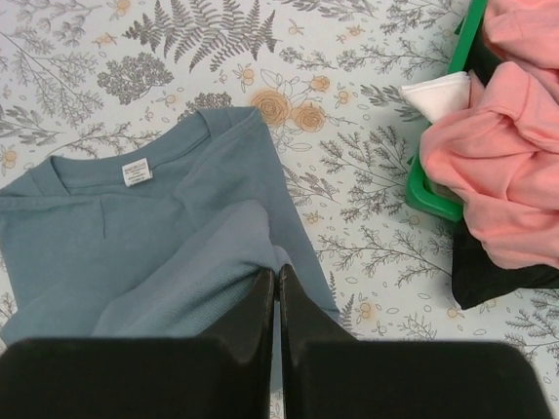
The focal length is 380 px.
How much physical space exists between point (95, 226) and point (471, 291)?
0.33 m

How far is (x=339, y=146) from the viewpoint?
372mm

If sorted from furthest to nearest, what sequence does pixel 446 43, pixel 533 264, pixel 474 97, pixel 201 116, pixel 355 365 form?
pixel 446 43
pixel 201 116
pixel 474 97
pixel 533 264
pixel 355 365

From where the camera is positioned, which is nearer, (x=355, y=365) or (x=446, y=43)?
(x=355, y=365)

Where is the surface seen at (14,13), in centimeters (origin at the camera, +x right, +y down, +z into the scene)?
(-27.6, -20.4, 40.4)

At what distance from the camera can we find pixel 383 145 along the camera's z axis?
1.221ft

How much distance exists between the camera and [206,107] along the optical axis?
38.1 centimetres

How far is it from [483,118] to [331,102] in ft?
0.53

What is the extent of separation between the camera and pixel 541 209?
0.821 feet

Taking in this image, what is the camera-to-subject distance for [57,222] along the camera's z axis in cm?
35.3

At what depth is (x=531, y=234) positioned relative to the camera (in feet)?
0.83

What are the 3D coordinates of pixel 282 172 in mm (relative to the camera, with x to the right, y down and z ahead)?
(3, -34, 358)

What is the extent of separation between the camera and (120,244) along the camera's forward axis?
1.127 feet

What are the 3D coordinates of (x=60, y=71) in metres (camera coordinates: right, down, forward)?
(-0.221, -0.139, 0.390)

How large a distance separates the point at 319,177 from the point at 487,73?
0.16 metres

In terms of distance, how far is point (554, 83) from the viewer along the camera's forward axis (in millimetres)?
284

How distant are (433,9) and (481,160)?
0.729 ft

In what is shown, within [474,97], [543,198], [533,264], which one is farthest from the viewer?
[474,97]

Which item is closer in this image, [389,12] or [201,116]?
[201,116]

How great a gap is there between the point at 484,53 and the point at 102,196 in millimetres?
355

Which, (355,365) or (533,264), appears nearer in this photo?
(355,365)

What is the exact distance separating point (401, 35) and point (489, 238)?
240 millimetres

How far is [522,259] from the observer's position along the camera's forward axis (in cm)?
26.4
